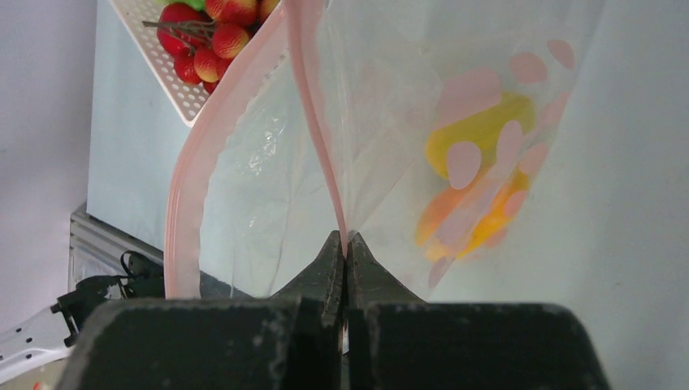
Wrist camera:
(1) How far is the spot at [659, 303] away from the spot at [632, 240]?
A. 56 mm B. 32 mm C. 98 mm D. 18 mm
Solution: A
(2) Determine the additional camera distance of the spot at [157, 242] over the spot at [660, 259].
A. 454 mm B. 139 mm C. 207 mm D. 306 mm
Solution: D
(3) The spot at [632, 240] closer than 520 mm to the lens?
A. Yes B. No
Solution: A
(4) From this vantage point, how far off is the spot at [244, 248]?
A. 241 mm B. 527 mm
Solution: B
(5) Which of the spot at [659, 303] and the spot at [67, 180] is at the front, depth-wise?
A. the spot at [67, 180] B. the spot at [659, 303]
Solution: B
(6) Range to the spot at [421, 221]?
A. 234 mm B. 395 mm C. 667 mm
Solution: B
